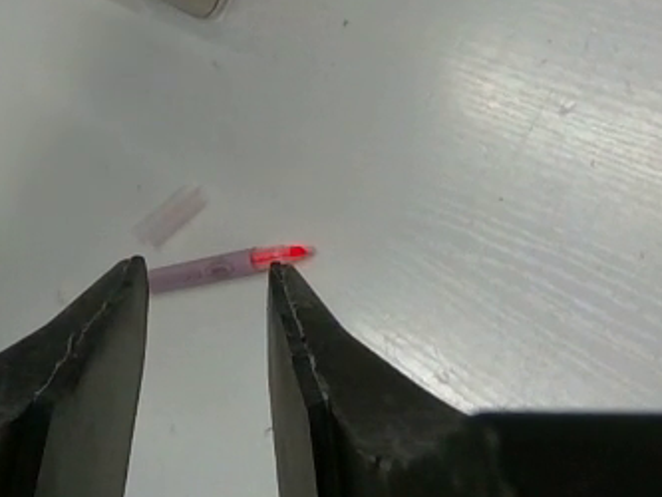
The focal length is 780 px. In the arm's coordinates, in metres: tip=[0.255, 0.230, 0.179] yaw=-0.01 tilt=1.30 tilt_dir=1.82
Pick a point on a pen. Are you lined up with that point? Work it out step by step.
Pen: at (245, 263)
Where the gripper would land if lowered straight down: (546, 351)
Gap right in the picture ≈ -0.129 m
Gap up in the picture ≈ 0.049 m
Picture right, in the arm's axes = (cos(yaw), sin(yaw)) = (cos(-0.01), sin(-0.01)) = (1.000, -0.010)
Picture up, in the arm's axes = (-sin(yaw), cos(yaw)) = (0.010, 1.000)
Move = gap right × picture right + gap up × picture up = -0.129 × (1.000, -0.010) + 0.049 × (0.010, 1.000) = (-0.129, 0.050) m
Target = tip + move = (0.255, 0.230) + (-0.129, 0.050) = (0.126, 0.280) m
Length of the move = √((-0.129)² + 0.050²) = 0.138 m
Lined up (within 0.02 m)? 0.138 ≥ 0.02, so no
